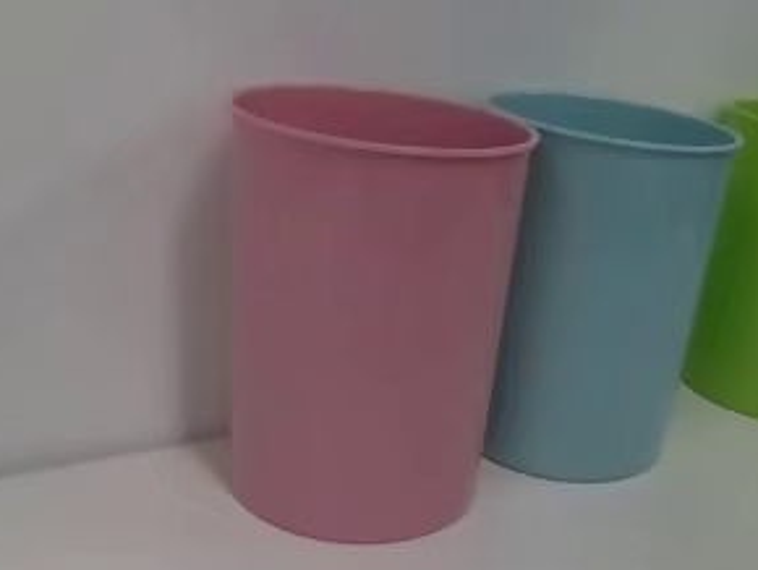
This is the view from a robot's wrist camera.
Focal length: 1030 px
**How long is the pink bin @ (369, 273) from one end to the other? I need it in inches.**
10.0 inches.

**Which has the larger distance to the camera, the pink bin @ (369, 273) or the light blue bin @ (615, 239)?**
The light blue bin.

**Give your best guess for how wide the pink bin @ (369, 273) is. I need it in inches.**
5.3 inches.

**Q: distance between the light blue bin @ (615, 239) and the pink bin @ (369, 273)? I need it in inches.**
6.2 inches.

